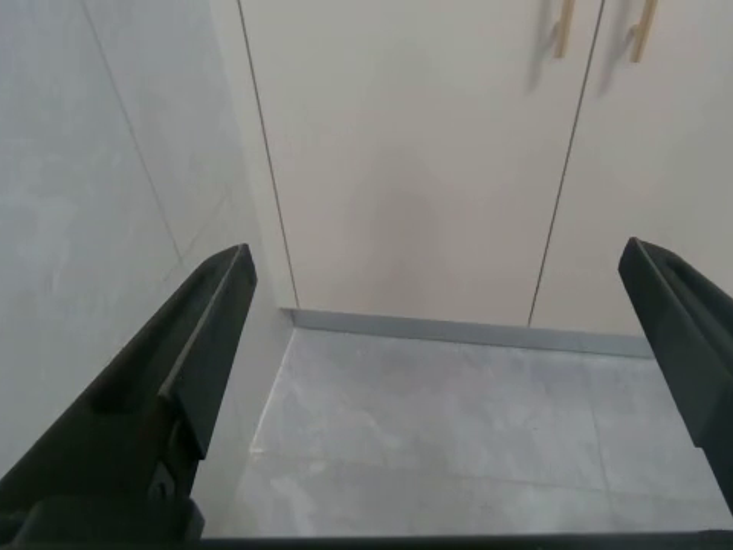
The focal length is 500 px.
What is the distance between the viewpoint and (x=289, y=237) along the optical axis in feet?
2.519

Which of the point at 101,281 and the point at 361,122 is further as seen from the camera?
the point at 361,122

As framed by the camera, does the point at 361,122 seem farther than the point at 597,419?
No

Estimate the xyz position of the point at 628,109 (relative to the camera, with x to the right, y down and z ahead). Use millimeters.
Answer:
(310, -196, 563)

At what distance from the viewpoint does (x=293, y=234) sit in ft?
2.508

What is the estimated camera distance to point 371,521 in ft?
2.320

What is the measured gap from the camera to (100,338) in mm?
447

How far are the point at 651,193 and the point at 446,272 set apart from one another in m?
0.308

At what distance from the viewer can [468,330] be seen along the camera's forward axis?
91.6cm

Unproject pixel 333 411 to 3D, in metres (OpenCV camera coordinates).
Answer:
(-0.055, 0.231, 0.840)

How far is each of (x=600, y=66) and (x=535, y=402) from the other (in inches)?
21.33

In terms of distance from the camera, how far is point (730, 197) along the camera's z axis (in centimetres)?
61.2

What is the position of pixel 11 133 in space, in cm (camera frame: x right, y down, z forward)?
(-24.2, -9.6, 35.3)

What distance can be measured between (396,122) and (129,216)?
0.327m

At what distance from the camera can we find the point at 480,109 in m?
0.594

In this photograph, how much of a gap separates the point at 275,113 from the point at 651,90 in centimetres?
45.2

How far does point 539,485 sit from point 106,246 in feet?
2.168

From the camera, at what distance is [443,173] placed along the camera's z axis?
25.95 inches

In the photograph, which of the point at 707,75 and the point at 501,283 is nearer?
the point at 707,75

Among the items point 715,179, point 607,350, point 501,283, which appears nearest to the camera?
point 715,179

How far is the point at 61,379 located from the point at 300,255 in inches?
16.59

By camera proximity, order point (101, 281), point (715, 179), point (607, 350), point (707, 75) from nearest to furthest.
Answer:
point (101, 281) → point (707, 75) → point (715, 179) → point (607, 350)

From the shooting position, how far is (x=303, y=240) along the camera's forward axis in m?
0.768
